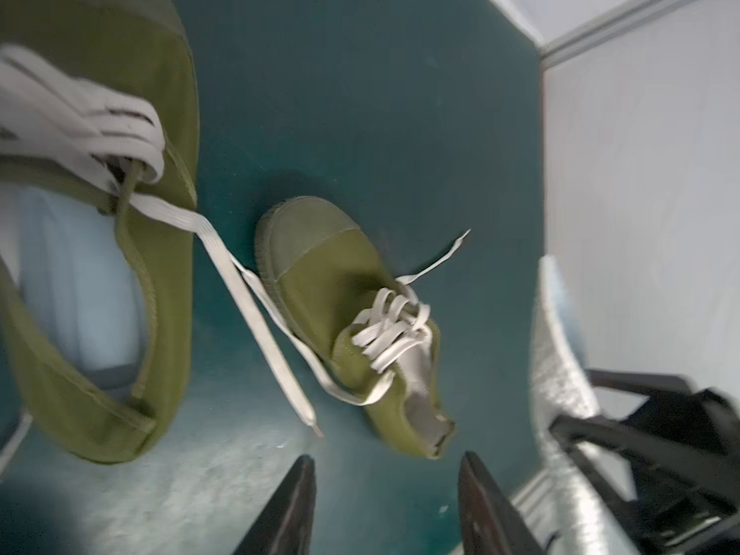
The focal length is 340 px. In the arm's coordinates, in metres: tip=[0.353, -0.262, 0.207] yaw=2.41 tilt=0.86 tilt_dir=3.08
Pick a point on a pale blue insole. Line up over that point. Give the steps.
Pale blue insole: at (82, 297)
Going straight down, the gripper lands at: (203, 372)
Error right in the image ≈ -0.065 m
Error up in the image ≈ 0.050 m
Image right, in the arm's axes = (cos(yaw), sin(yaw)) = (cos(2.41), sin(2.41)) = (-0.744, 0.668)
Image up, in the arm's axes = (-sin(yaw), cos(yaw)) = (-0.668, -0.744)
Move = error right × image right + error up × image up = -0.065 × (-0.744, 0.668) + 0.050 × (-0.668, -0.744) = (0.015, -0.081) m
Target = tip + move = (0.353, -0.262) + (0.015, -0.081) = (0.368, -0.343) m
Distance to move = √(0.015² + (-0.081)²) = 0.082 m
Lined up before the move (within 0.02 m)? 0.082 ≥ 0.02, so no
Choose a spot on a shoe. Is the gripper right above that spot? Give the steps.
Shoe: at (358, 325)
Going straight down, the gripper lands at: (203, 372)
Error right in the image ≈ 0.094 m
Error up in the image ≈ 0.030 m
Image right, in the arm's axes = (cos(yaw), sin(yaw)) = (cos(2.41), sin(2.41)) = (-0.744, 0.668)
Image up, in the arm's axes = (-sin(yaw), cos(yaw)) = (-0.668, -0.744)
Move = error right × image right + error up × image up = 0.094 × (-0.744, 0.668) + 0.030 × (-0.668, -0.744) = (-0.090, 0.040) m
Target = tip + move = (0.353, -0.262) + (-0.090, 0.040) = (0.263, -0.222) m
Distance to move = √((-0.090)² + 0.040²) = 0.098 m
Lined up (within 0.02 m)? 0.098 ≥ 0.02, so no
